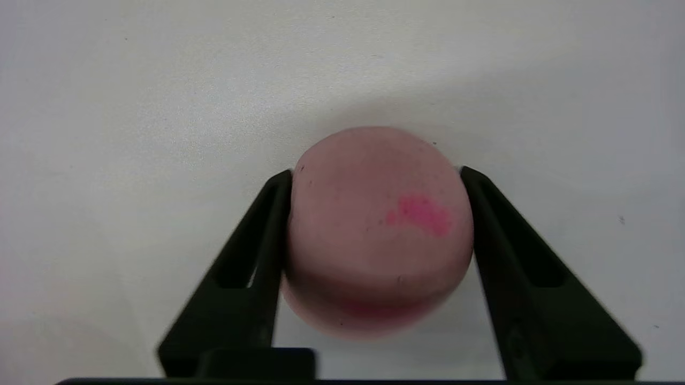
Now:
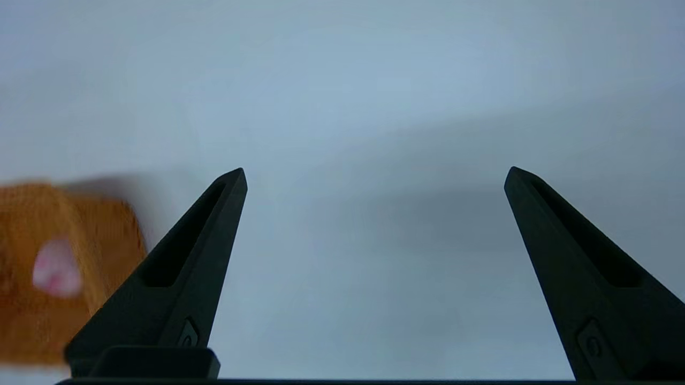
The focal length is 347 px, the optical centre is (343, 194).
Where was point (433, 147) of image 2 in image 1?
[651, 215]
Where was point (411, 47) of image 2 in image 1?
[614, 14]
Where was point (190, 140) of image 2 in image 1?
[74, 231]
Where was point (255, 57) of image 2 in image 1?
[249, 31]
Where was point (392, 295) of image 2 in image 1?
out of view
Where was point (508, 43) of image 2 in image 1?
out of view
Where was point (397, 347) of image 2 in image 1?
out of view
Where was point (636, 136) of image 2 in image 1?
out of view
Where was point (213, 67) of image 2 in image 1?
[133, 53]
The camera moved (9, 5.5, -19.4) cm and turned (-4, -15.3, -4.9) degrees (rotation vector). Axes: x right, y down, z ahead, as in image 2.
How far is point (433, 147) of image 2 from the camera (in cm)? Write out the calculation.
In image 1: (651, 215)
Lens distortion: small
Without the rotation = (651, 215) rotated by (4, 15.3, 4.9) degrees = (869, 234)
Parallax in x = 869 − 433 = 436 px
Pixels from centre = 869 − 343 = 526 px
Depth = (focal length × move right − pixels from centre × move ahead) ÷ parallax = (347 × 9 − 526 × (-19.4)) ÷ 436 = (3123 − (-10204.4)) ÷ 436 = 13327.4 ÷ 436 = 30.6 cm
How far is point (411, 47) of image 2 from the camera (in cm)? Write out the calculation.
In image 1: (614, 14)
Lens distortion: small
Without the rotation = (614, 14) rotated by (4, 15.3, 4.9) degrees = (854, -48)
Parallax in x = 854 − 411 = 443 px
Pixels from centre = 854 − 343 = 511 px
Depth = (focal length × move right − pixels from centre × move ahead) ÷ parallax = (347 × 9 − 511 × (-19.4)) ÷ 443 = (3123 − (-9913.4)) ÷ 443 = 13036.4 ÷ 443 = 29.4 cm
